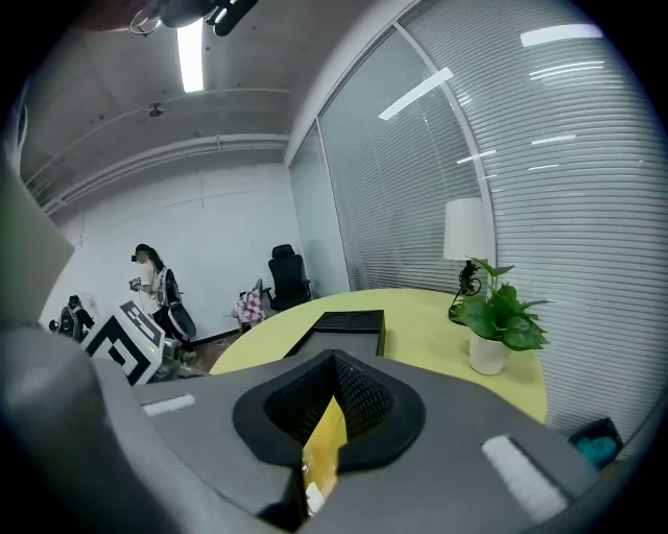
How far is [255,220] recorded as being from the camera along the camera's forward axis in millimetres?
2201

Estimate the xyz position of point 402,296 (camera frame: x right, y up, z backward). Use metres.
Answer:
(0.345, -0.137, -0.751)

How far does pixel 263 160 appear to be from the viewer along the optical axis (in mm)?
2190

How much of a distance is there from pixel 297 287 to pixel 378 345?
6.875ft

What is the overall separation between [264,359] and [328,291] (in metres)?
1.478

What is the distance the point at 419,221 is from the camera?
2.453ft

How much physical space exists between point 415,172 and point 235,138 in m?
2.263

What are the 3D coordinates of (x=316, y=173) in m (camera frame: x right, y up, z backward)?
(-0.180, 1.011, -1.504)

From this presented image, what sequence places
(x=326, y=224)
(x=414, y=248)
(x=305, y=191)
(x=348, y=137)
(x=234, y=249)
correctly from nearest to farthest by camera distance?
(x=414, y=248) < (x=348, y=137) < (x=326, y=224) < (x=305, y=191) < (x=234, y=249)

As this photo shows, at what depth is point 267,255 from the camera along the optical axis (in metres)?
2.319

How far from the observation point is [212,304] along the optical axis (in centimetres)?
196.2

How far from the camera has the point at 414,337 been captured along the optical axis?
1.372 ft

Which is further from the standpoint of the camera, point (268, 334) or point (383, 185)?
point (383, 185)

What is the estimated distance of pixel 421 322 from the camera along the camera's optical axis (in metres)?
0.484

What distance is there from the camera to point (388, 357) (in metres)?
0.365

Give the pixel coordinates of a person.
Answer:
(154, 282)

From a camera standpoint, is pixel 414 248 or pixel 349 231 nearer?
pixel 414 248

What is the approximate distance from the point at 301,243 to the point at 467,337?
2.274 m
